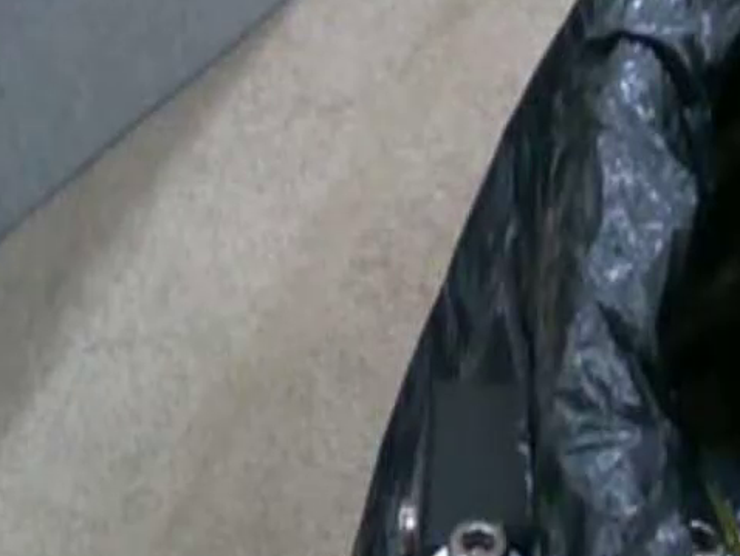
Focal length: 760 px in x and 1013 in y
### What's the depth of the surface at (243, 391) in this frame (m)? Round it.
Roughly 0.50m.

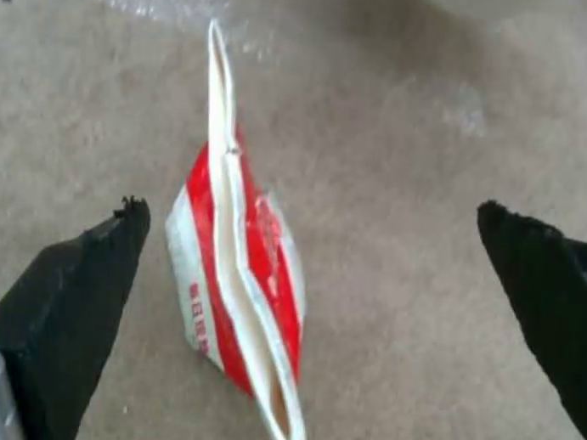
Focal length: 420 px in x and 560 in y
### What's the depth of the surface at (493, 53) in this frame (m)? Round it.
Roughly 0.41m.

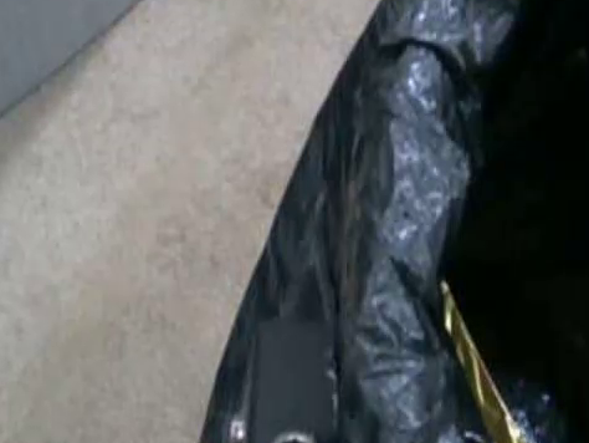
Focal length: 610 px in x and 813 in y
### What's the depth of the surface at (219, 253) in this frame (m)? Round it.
Roughly 0.56m.

